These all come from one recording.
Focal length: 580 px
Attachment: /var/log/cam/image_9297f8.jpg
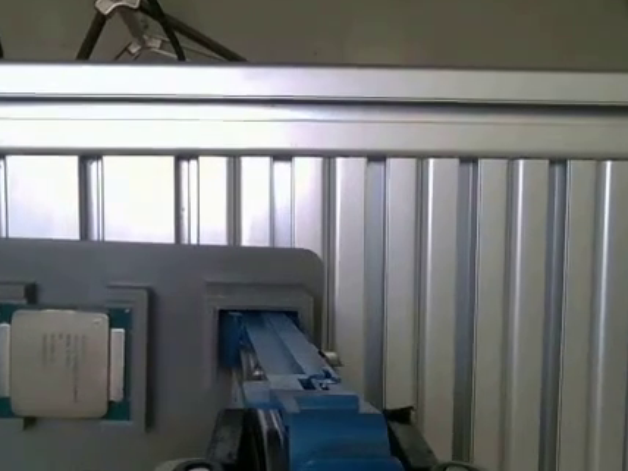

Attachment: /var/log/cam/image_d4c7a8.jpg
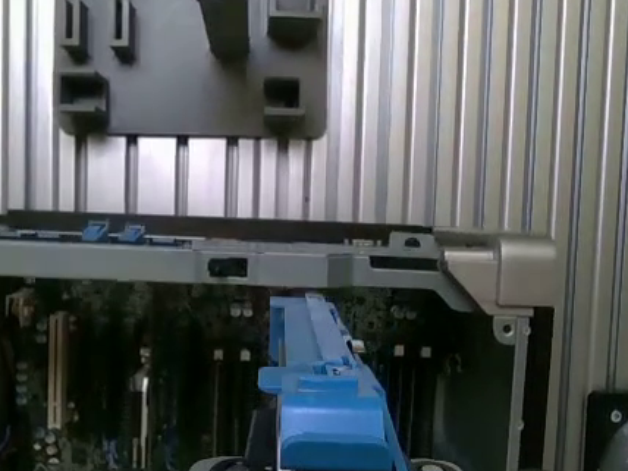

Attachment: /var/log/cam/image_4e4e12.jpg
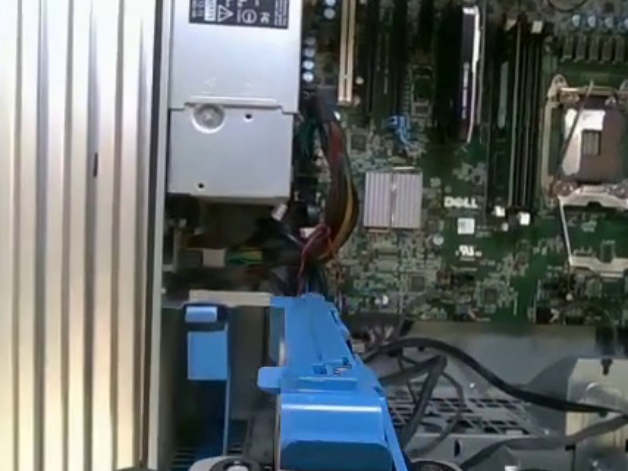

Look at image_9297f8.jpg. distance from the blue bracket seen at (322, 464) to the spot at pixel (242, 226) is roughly 14.9 cm
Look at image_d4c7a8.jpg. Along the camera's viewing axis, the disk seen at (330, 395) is 12.3 cm out.
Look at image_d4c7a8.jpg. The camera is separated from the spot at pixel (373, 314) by 45.8 cm.
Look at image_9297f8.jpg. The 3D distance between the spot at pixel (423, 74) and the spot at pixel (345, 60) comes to 87.7 cm.
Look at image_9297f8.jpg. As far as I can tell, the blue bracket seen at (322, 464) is 10.7 cm from the camera.
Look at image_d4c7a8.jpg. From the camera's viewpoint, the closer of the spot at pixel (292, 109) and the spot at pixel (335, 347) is the spot at pixel (335, 347).
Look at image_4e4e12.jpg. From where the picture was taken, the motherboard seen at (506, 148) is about 47.0 cm away.
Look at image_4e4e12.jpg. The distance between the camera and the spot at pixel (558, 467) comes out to 38.8 cm.
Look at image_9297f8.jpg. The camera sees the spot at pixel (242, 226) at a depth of 24.5 cm.
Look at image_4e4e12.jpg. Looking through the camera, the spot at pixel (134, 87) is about 46.4 cm away.
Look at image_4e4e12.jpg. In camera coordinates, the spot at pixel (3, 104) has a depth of 45.4 cm.
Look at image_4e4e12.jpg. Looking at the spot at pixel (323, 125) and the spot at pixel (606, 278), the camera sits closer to the spot at pixel (323, 125).
